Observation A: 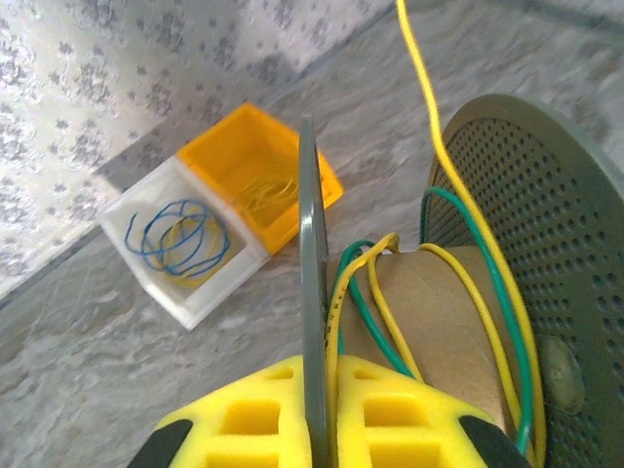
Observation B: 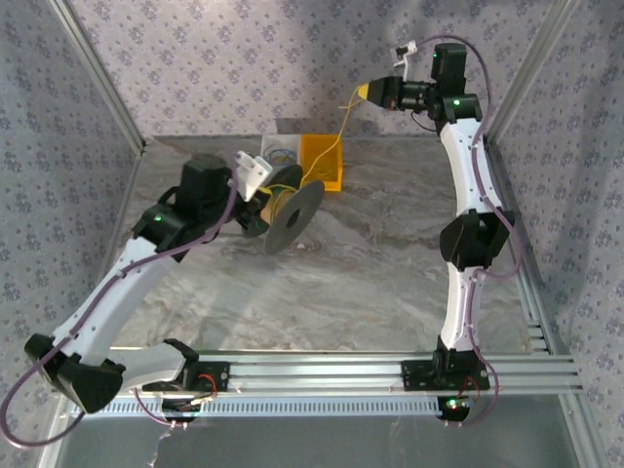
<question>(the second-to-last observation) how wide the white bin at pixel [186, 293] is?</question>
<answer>12.1cm</answer>
